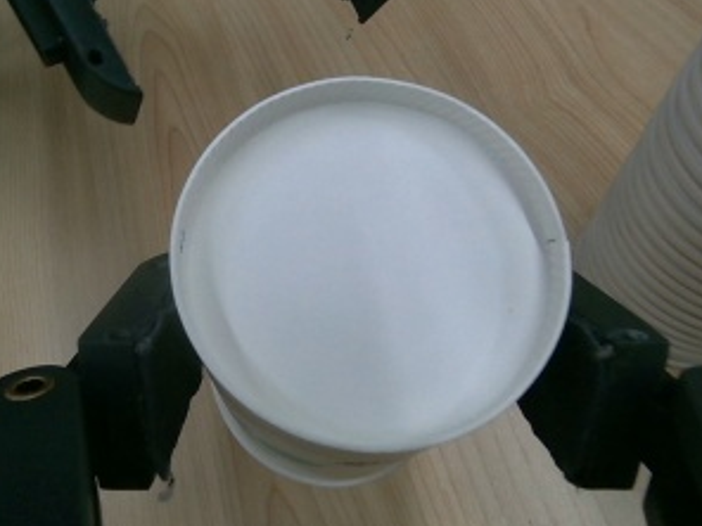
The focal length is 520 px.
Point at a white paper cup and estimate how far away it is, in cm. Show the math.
Position in the image: (371, 257)
Opposite edges: (280, 93), (452, 437)
Apparent span = sqrt((452 - 280)**2 + (437 - 93)**2) = 385 px
Physical span ~ 5.6 cm
Distance = focal length * physical span / apparent span = 520 * 5.6 / 385 = 7.6 cm
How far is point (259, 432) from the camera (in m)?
0.08
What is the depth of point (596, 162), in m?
0.23
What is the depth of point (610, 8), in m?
0.27
